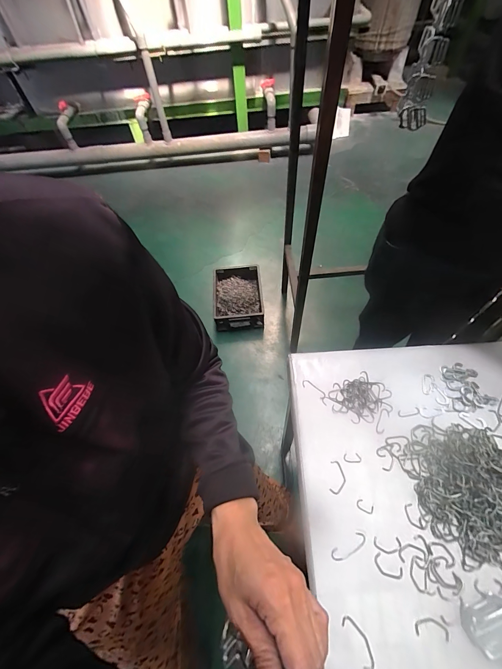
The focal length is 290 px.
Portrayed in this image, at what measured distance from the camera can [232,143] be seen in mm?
2193

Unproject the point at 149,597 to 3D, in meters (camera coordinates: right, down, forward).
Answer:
(-0.149, 0.387, 0.421)

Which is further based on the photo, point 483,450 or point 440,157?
point 440,157

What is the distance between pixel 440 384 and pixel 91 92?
284.1 cm

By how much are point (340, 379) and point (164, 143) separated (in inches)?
91.23

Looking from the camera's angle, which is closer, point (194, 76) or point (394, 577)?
point (394, 577)

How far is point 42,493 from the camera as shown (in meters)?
0.204

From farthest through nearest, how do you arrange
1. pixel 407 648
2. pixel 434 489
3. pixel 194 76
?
pixel 194 76
pixel 434 489
pixel 407 648

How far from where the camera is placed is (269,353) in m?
1.397

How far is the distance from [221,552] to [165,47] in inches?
99.17

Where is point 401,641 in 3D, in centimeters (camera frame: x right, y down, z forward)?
(16.9, 34.5, 32.2)

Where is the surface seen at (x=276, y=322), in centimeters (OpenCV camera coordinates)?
(13.4, -6.5, 150.0)

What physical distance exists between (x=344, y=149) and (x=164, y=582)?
2.866 metres

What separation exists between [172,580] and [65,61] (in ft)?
9.492

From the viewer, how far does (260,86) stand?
2037mm

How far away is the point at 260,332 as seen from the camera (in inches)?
57.51

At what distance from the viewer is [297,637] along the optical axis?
19.6 centimetres

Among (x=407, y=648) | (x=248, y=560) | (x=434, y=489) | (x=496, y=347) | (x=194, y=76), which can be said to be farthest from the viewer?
(x=194, y=76)

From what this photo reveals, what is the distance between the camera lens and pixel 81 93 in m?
2.062

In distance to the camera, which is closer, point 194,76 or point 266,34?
point 266,34

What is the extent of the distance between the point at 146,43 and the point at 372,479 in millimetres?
2481

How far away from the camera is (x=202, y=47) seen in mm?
1825

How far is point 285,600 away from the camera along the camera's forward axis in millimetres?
209
